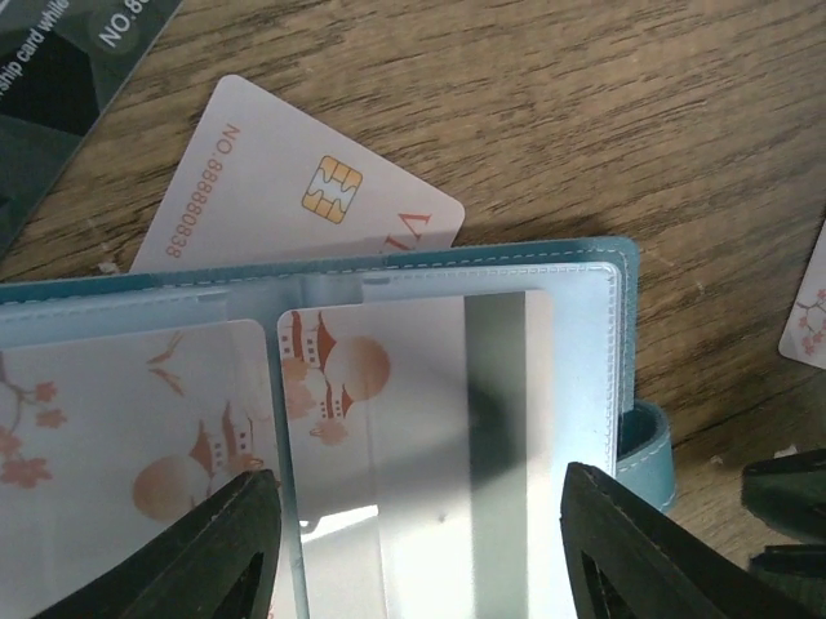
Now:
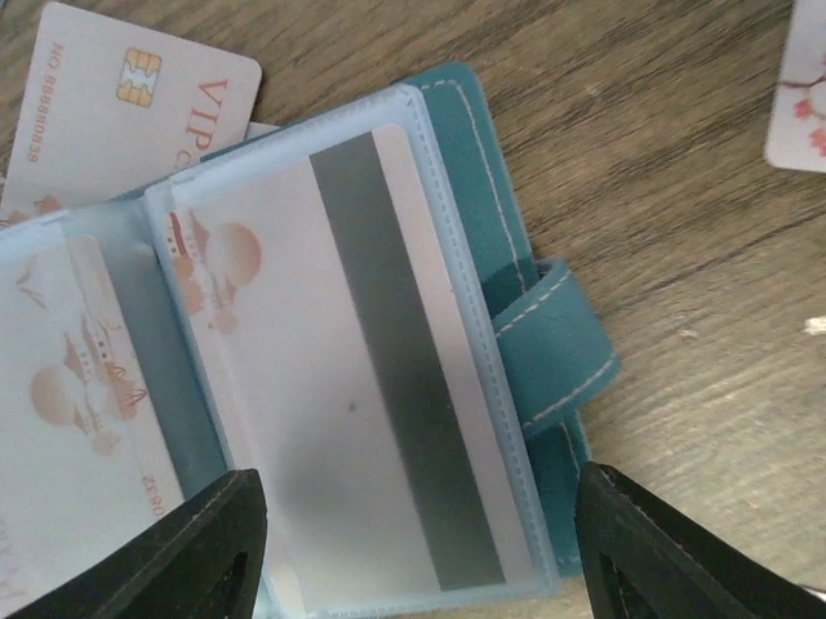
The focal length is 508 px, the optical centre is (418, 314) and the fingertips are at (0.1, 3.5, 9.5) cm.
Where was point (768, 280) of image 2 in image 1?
[761, 427]
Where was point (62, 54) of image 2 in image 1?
[237, 139]
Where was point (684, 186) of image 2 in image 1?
[735, 361]
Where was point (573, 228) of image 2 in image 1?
[668, 384]
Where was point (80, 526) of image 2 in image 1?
out of view
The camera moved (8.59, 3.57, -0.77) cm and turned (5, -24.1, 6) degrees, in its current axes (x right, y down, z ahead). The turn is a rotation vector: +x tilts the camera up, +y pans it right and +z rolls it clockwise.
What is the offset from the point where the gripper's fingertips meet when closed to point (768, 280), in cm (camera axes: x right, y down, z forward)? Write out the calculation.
In image 1: (761, 427)
Lens distortion: small
Corrected for the turn = (761, 427) rotated by (-5, 24.1, -6) degrees = (1281, 482)
Parallax in x = 1281 − 768 = 513 px
Pixels from centre = 1281 − 418 = 863 px
Depth = (focal length × move right − pixels from centre × move ahead) / parallax = (508 × 8.59 − 863 × (-0.77)) / 513 = (4363.72 − (-664.51)) / 513 = 5028.23 / 513 = 9.8 cm
Right of the camera ≈ 6.9 cm
Down from the camera ≈ -0.7 cm
Offset = (right, down, depth) − fingertips = (6.9, -0.7, 9.8) − (0.1, 3.5, 9.5) = (6.8, -4.2, 0.3) cm
Between the fingers? no
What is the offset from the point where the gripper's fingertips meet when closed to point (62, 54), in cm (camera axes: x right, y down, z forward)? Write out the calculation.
In image 1: (237, 139)
Lens distortion: small
Corrected for the turn = (237, 139) rotated by (-5, 24.1, -6) degrees = (446, 204)
Parallax in x = 446 − 62 = 384 px
Pixels from centre = 446 − 418 = 28 px
Depth = (focal length × move right − pixels from centre × move ahead) / parallax = (508 × 8.59 − 28 × (-0.77)) / 384 = (4363.72 − (-21.56)) / 384 = 4385.28 / 384 = 11.4 cm
Right of the camera = (x − centre x) × depth / focal length = (62 − 418) × 11.4 / 508 = -8.0 cm
Down from the camera = (y − centre y) × depth / focal length = (54 − 314) × 11.4 / 508 = -5.8 cm
Offset = (right, down, depth) − fingertips = (-8.0, -5.8, 11.4) − (0.1, 3.5, 9.5) = (-8.1, -9.3, 1.9) cm
Between the fingers? no
